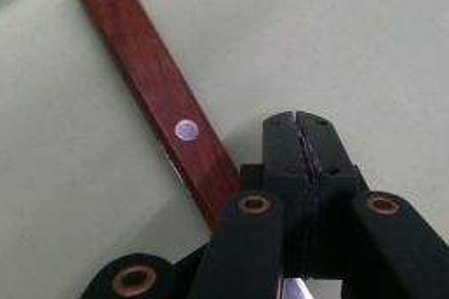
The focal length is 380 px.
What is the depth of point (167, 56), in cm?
11.5
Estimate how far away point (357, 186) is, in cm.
7.5
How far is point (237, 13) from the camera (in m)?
0.133
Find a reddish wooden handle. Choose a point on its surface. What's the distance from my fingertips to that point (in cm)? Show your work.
Where the fingertips would meet: pixel (295, 141), depth: about 11.2 cm
Reddish wooden handle: pixel (148, 75), depth: about 11.1 cm
Forward = object depth - fingertip depth = 11.1 - 11.2 = -0.1 cm
Right of the fingertips: about -4.3 cm
Down from the fingertips: about -2.0 cm
Straight-line distance = sqrt(forward^2 + right^2 + down^2) = sqrt((-0.1)^2 + (-4.3)^2 + (-2.0)^2) = 4.7 cm
